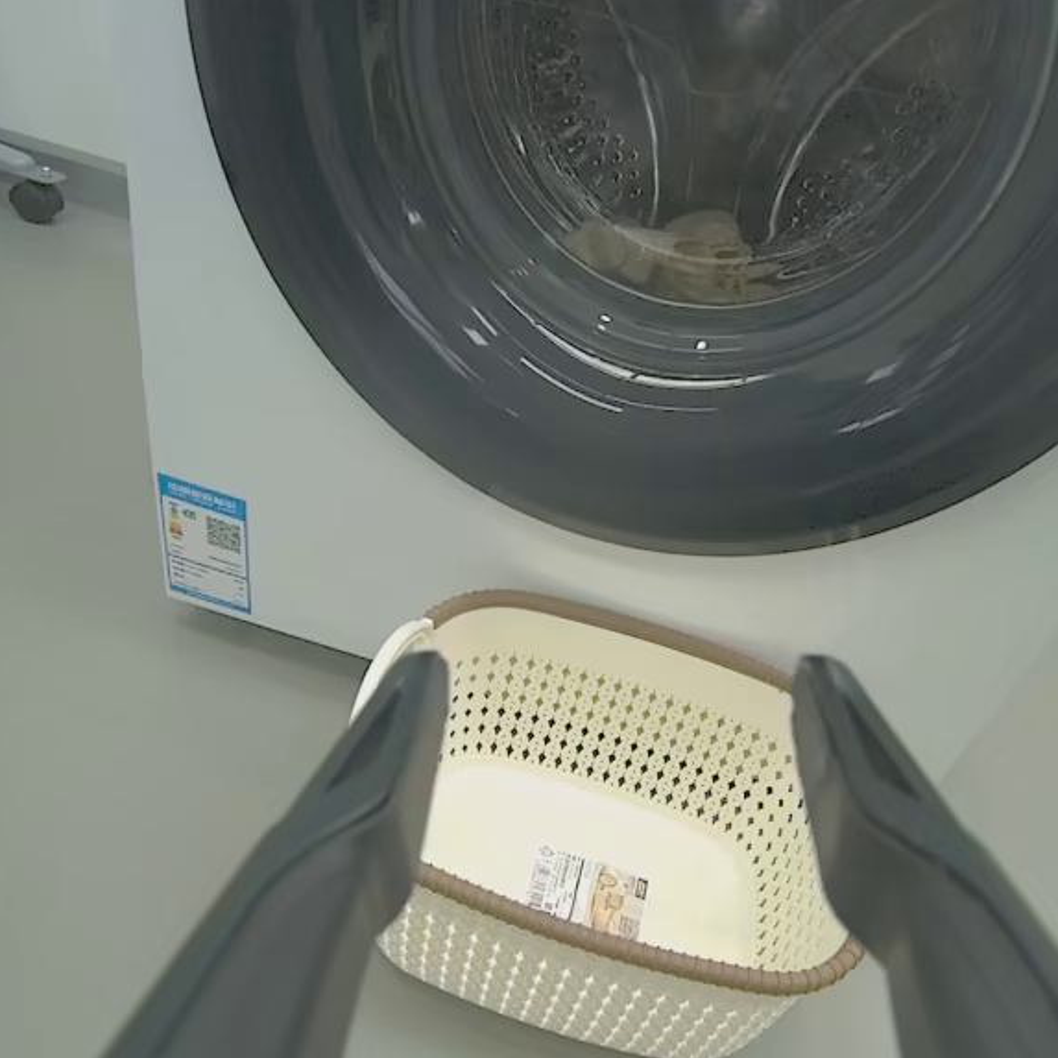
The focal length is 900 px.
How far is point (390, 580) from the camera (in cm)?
61.7
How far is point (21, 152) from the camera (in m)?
1.231
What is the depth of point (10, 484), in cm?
76.9
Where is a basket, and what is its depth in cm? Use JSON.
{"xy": [602, 831], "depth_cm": 62.5}
